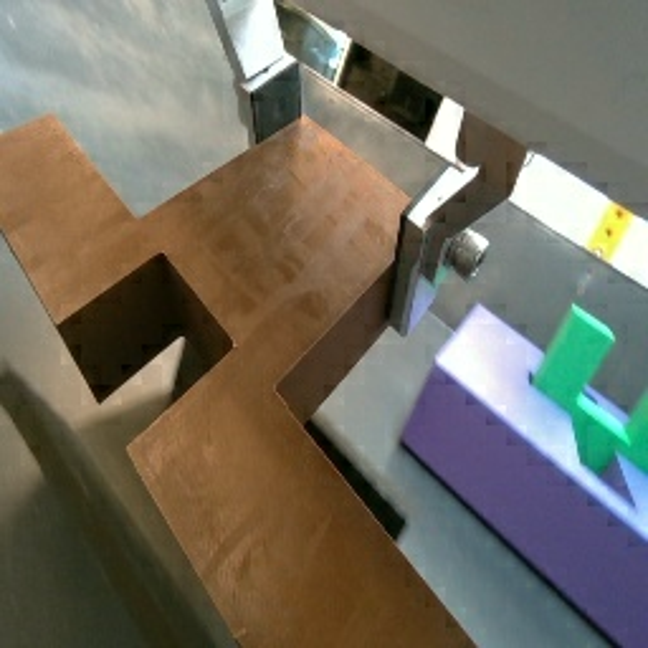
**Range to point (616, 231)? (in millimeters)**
I'd say 508 millimeters.

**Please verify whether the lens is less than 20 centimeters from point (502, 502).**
No

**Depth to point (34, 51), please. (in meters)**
Somewhere near 0.272 meters.

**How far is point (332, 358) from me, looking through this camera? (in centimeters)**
It's about 12.0 centimeters away.

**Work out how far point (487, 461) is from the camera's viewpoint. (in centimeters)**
Maybe 24.8 centimeters.

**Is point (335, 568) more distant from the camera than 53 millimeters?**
Yes

